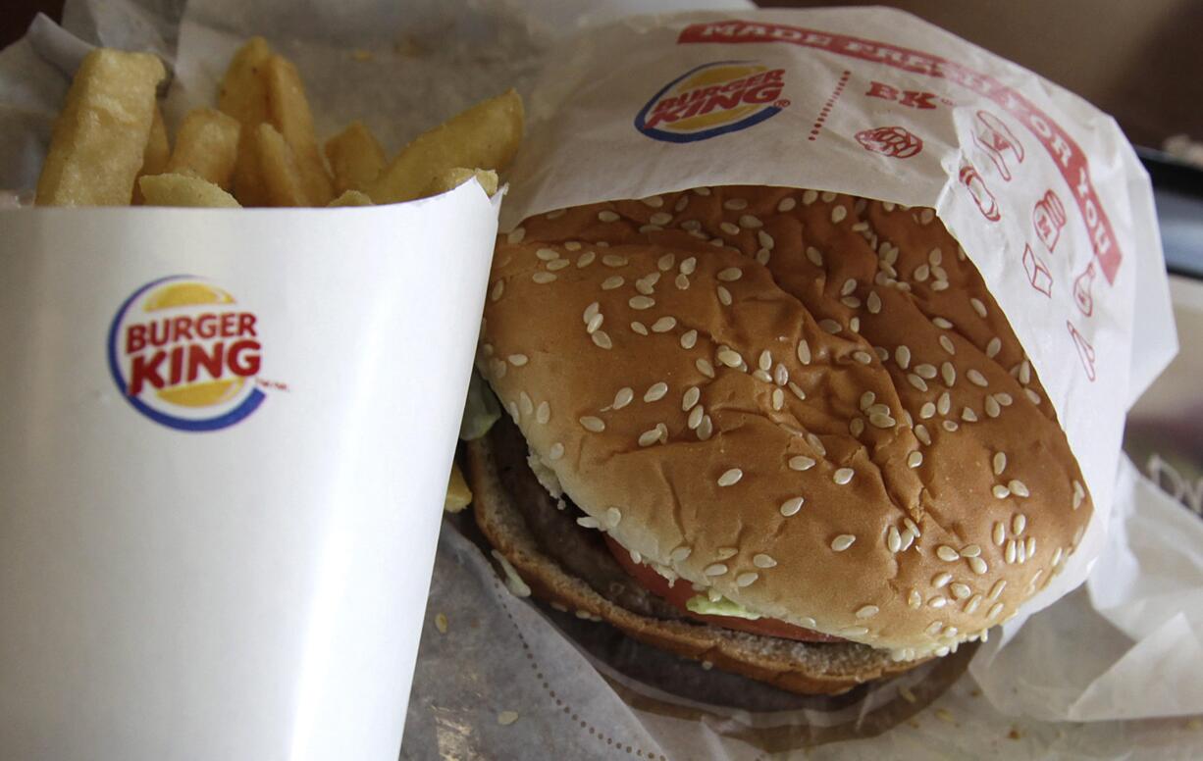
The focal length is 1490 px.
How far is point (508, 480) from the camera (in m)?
0.28
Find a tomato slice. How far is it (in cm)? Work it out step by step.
Position in the image: (687, 592)
Edge pixels: (605, 542), (841, 641)
Size in pixels = sqrt((841 - 605)^2 + (641 - 542)^2) = 256 px
Actual size: about 4.7 cm
Depth = focal length * actual size / size in pixels = 1490 * 4.7 / 256 = 27.4 cm
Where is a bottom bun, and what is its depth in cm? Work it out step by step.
Position in the image: (659, 632)
Edge pixels: (475, 512), (912, 667)
Size in pixels = sqrt((912 - 475)^2 + (667 - 512)^2) = 464 px
Actual size: about 8.8 cm
Depth = focal length * actual size / size in pixels = 1490 * 8.8 / 464 = 28.3 cm
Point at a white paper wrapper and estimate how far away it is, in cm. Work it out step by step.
Position in the image: (898, 153)
Edge pixels: (580, 37), (1167, 307)
Size in pixels = sqrt((1167 - 580)^2 + (307 - 37)^2) = 646 px
Actual size: about 12.2 cm
Depth = focal length * actual size / size in pixels = 1490 * 12.2 / 646 = 28.1 cm
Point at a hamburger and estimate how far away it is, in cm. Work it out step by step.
Position in the image: (766, 431)
Edge pixels: (483, 335), (1079, 537)
Size in pixels = sqrt((1079 - 483)^2 + (537 - 335)^2) = 629 px
Actual size: about 11.2 cm
Depth = focal length * actual size / size in pixels = 1490 * 11.2 / 629 = 26.5 cm
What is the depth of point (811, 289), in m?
0.27
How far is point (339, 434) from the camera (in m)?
0.22
